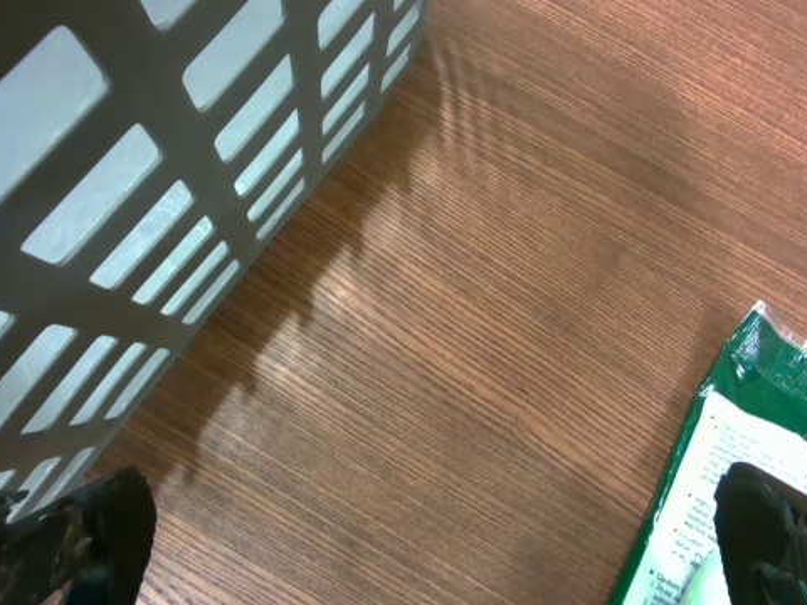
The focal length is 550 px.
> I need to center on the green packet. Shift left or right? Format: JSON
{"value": "right"}
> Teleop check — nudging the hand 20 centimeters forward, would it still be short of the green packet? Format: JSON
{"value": false}
